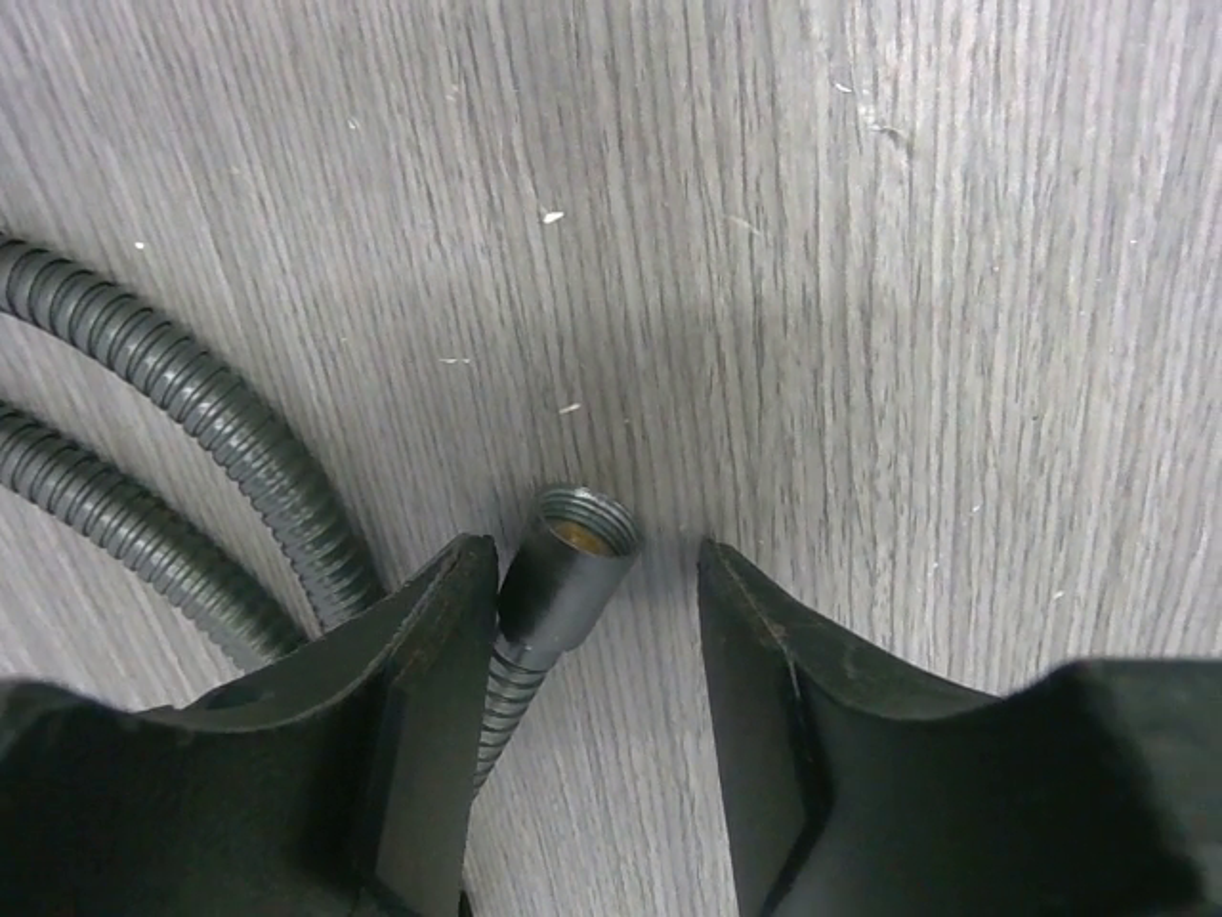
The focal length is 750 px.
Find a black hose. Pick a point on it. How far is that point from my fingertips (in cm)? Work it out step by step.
Where the fingertips would meet: at (595, 554), depth ≈ 14.9 cm
Black hose: at (48, 469), depth ≈ 14.8 cm
Ahead = object depth - fingertip depth = 14.8 - 14.9 = -0.1 cm
Right of the fingertips ≈ -10.9 cm
Down from the fingertips ≈ -1.7 cm
Straight-line distance = sqrt(ahead^2 + right^2 + down^2) = sqrt((-0.1)^2 + (-10.9)^2 + (-1.7)^2) = 11.0 cm
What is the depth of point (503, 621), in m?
0.15
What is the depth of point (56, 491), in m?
0.15
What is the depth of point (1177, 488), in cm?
13.3
